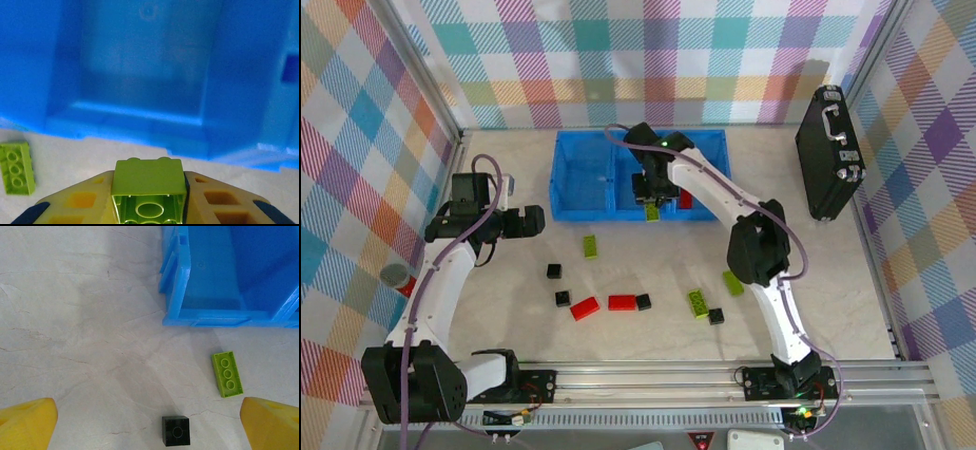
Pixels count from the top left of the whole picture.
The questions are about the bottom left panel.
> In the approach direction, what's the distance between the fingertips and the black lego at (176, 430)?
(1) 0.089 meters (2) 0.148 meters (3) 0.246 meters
1
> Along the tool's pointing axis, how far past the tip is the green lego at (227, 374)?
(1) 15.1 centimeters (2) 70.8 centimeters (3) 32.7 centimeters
1
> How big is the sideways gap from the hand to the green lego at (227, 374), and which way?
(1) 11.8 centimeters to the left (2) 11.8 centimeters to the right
2
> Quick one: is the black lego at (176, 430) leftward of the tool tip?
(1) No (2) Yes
1
